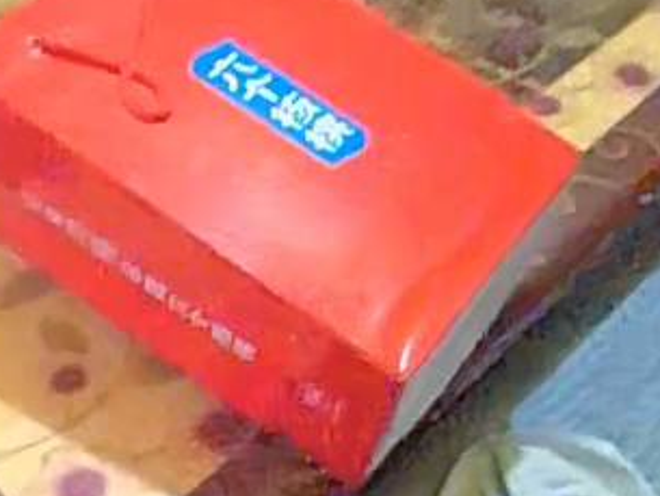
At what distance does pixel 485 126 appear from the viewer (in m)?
0.82

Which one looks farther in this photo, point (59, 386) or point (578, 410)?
point (578, 410)

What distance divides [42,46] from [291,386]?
26.2 cm

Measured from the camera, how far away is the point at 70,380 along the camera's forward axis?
2.750ft

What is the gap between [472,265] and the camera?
29.56 inches

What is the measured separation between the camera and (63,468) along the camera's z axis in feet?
2.55

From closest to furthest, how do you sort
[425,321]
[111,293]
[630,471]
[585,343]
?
[425,321] < [111,293] < [630,471] < [585,343]

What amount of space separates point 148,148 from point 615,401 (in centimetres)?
42.7

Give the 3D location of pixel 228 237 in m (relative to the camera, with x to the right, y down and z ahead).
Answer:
(-0.061, -0.007, 0.741)

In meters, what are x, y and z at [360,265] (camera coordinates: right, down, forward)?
(0.018, 0.010, 0.742)

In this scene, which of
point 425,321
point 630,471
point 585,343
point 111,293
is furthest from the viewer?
point 585,343

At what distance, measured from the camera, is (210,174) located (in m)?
0.76

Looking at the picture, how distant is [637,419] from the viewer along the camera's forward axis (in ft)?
3.11

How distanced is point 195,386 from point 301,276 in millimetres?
117

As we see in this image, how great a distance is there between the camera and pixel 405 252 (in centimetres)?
74.9

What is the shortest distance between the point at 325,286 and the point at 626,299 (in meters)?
0.40

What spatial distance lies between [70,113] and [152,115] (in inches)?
2.05

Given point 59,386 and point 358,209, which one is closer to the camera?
point 358,209

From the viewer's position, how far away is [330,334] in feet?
2.32

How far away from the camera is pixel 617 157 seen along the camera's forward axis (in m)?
1.02

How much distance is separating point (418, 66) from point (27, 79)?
25.6 cm

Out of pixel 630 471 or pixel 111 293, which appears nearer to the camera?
pixel 111 293

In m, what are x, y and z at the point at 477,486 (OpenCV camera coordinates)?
(0.105, 0.171, 0.881)
